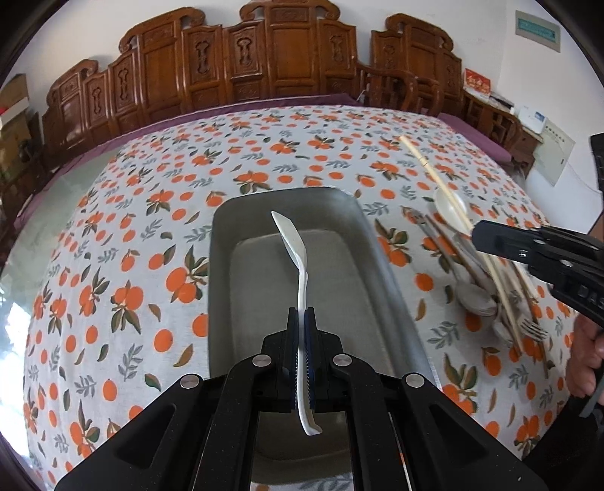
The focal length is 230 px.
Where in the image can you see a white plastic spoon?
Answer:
[293, 242]
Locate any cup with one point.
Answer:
I can't find the cup in this picture.
